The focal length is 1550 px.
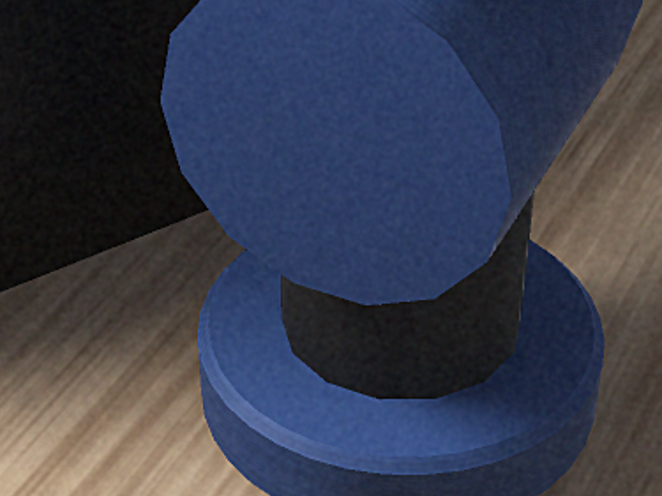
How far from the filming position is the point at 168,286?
1.994ft

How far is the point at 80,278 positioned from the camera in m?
0.612

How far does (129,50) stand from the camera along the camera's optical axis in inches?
22.84

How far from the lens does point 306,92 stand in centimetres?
42.4

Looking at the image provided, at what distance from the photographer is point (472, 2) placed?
40.8cm

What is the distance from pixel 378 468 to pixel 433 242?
90 mm

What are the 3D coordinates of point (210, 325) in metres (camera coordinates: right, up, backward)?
(-0.042, -0.027, -0.537)

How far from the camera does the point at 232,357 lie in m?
0.524

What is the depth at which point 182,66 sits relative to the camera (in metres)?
0.439

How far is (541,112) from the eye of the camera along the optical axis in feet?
1.399

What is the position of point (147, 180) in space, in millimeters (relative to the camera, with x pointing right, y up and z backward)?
(-73, 27, -619)

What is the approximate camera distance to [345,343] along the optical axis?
19.68 inches

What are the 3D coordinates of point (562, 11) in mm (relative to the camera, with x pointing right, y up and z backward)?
(65, 67, -438)
